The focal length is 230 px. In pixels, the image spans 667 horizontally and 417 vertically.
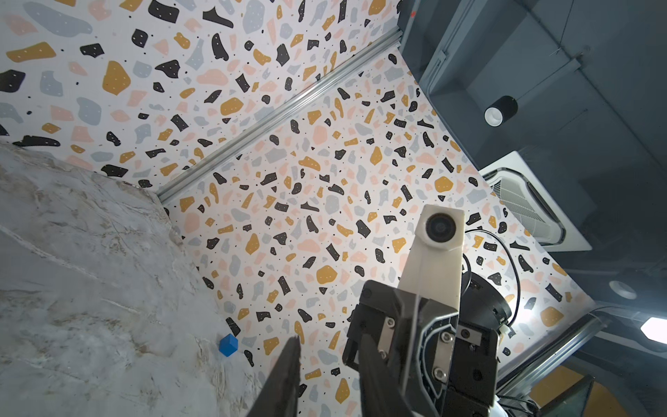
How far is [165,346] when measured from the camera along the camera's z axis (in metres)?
0.428

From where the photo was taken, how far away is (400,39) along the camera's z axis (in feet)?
2.707

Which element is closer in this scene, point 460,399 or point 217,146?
point 460,399

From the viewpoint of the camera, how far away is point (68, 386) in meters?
0.275

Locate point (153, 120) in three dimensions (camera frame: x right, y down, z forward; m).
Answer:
(-0.402, -0.212, 0.532)

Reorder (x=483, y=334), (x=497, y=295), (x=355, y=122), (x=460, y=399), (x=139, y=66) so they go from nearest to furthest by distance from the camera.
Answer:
(x=460, y=399)
(x=483, y=334)
(x=497, y=295)
(x=139, y=66)
(x=355, y=122)

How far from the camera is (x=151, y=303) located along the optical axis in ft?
1.494

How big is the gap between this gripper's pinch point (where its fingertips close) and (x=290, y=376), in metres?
0.024

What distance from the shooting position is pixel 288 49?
0.601 metres

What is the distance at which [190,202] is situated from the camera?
2.508 feet

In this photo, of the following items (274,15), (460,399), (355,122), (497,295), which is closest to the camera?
(460,399)

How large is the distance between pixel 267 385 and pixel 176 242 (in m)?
0.712

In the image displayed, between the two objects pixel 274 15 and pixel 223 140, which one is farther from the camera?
pixel 223 140

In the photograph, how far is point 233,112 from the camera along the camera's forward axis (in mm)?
662

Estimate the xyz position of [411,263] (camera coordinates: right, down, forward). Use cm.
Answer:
(6.7, 3.4, 19.3)

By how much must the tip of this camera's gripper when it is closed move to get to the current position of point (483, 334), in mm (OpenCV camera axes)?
(113, 28, 76)

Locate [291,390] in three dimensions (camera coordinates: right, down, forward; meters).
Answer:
(-0.012, 0.049, 0.072)

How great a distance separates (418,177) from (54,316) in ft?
2.852

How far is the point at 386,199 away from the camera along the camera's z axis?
2.610ft

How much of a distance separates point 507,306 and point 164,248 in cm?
68.9

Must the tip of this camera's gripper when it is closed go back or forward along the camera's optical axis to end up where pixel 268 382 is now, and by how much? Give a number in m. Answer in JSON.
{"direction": "back", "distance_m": 0.022}

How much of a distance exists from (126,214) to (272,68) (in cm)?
48.5

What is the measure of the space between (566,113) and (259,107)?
269.0 cm

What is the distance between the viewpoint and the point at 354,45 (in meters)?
0.741

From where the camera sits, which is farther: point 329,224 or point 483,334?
point 329,224

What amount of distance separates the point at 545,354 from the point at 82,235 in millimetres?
1152

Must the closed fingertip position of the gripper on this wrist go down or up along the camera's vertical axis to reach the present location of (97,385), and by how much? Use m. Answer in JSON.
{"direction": "down", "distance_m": 0.149}
